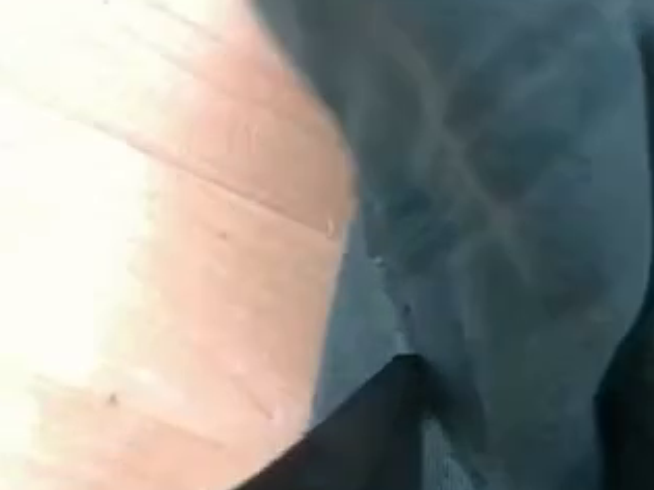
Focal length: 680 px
From the viewpoint of this photo, point 540,142 is 0.106 metres away.
From the viewpoint of this photo, point 322,55 is 0.114 metres away.
From the viewpoint of this photo, point 28,82 is 0.120 metres away.
From the viewpoint of this photo, point 98,208 is 0.124 metres away.
